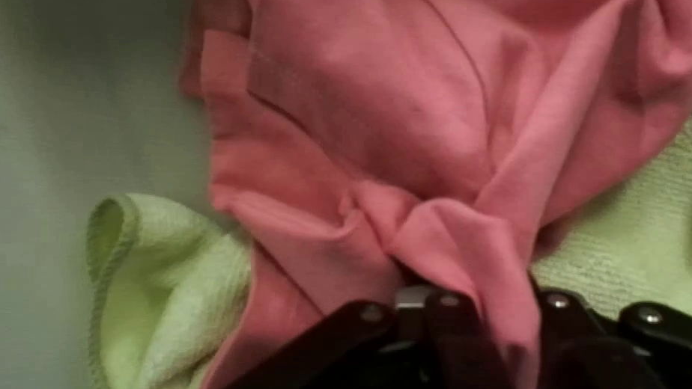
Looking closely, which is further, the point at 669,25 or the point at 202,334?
the point at 202,334

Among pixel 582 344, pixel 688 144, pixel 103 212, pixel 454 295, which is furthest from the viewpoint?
pixel 103 212

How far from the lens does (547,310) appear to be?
12.2 cm

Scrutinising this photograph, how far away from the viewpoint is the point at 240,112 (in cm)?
16.6

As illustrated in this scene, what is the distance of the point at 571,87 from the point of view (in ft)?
0.436

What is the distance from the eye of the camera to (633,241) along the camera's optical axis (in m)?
0.159

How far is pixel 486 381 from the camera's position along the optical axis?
0.091 metres

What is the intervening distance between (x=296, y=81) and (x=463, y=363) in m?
0.091

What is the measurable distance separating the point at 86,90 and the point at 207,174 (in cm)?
4.9

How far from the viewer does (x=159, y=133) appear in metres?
0.197

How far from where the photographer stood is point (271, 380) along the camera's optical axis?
9.9cm

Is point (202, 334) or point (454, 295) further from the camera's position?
point (202, 334)

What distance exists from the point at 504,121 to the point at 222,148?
0.083m

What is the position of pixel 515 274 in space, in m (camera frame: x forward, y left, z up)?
(0.126, -0.040, -0.019)

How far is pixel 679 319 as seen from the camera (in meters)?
0.114

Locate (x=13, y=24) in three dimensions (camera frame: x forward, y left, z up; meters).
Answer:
(0.181, 0.105, 0.054)

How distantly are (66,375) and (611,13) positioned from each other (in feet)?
0.653
